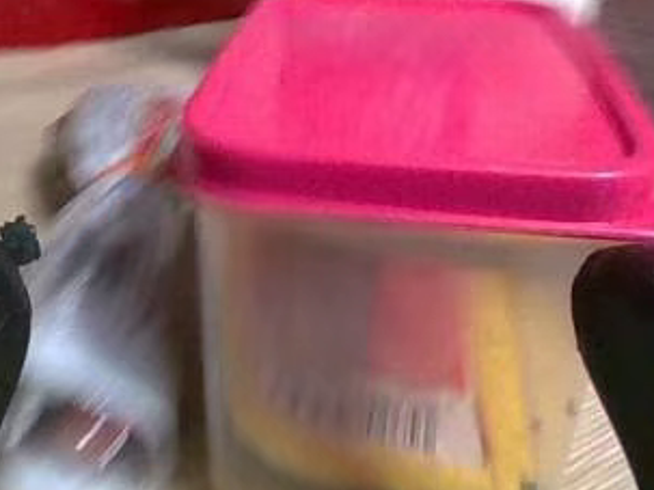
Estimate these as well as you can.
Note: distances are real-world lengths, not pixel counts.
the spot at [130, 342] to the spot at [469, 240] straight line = 5.9 cm
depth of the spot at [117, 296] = 15.0 cm
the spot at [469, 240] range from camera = 11.7 cm
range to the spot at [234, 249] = 12.4 cm
